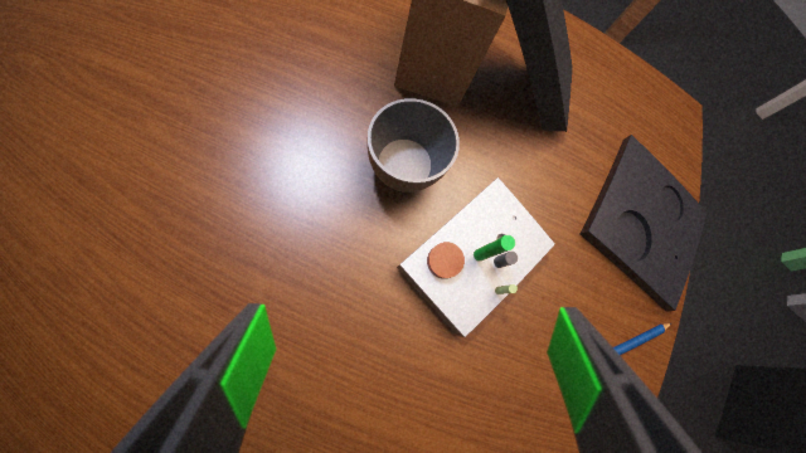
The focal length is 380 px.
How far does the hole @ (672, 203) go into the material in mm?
5 mm
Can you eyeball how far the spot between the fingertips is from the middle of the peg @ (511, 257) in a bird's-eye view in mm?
114 mm
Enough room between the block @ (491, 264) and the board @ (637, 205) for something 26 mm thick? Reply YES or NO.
YES
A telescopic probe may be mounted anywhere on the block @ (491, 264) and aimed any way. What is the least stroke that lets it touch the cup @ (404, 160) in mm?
32 mm
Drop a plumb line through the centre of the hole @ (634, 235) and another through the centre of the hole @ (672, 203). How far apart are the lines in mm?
80 mm
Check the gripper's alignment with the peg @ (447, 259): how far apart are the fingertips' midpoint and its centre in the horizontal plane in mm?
72 mm
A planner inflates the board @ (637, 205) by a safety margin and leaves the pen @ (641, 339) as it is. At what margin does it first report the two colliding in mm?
14 mm
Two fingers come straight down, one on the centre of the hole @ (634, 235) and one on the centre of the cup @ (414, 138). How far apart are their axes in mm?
247 mm
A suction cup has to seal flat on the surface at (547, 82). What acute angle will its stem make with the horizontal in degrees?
0 degrees
